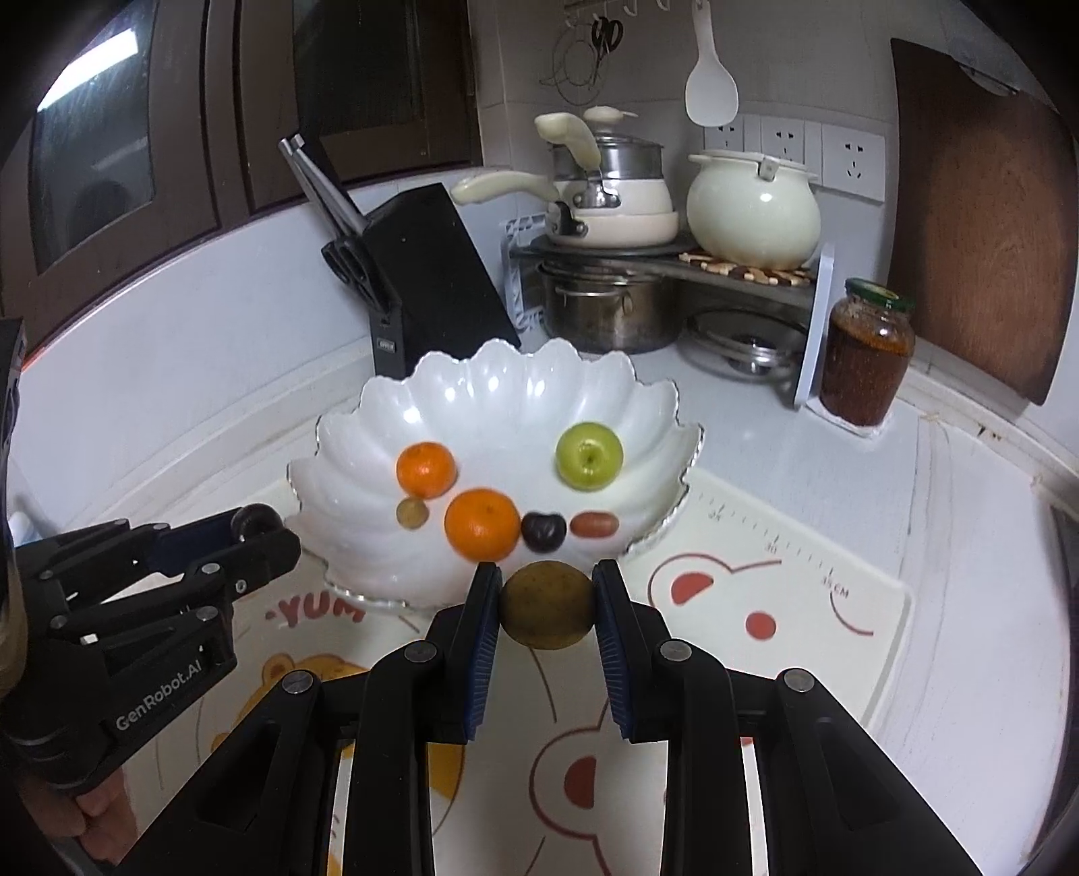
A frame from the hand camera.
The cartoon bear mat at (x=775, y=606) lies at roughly 223 mm from the camera.
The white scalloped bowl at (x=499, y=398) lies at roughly 380 mm from the camera.
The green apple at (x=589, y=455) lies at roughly 286 mm from the camera.
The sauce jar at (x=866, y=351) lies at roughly 308 mm from the camera.
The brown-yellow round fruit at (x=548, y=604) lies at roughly 103 mm from the camera.
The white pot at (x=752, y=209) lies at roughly 326 mm from the camera.
